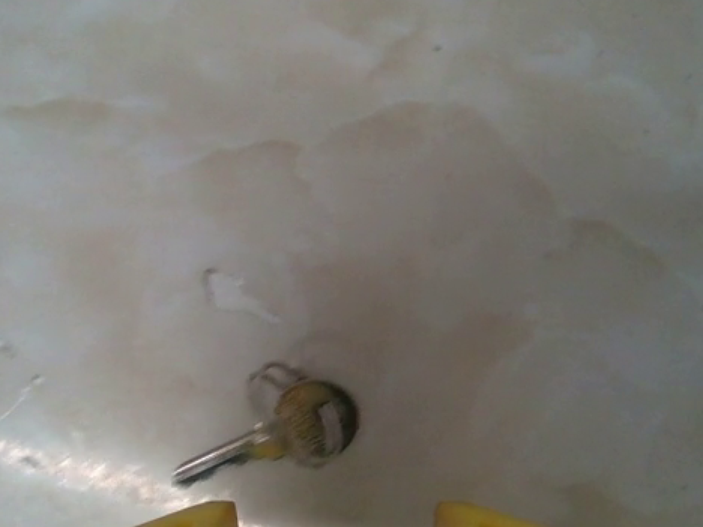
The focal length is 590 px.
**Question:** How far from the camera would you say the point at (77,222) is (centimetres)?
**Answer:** Looks like 11.5 centimetres.

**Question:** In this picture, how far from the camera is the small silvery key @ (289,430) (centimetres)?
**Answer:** The small silvery key @ (289,430) sits about 11.2 centimetres away.

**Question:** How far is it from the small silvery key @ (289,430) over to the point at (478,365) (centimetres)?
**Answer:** I'd say 3.8 centimetres.

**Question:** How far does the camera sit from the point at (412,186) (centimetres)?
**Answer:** I'd estimate 11.1 centimetres.

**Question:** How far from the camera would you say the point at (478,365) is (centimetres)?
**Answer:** About 11.1 centimetres from the camera.

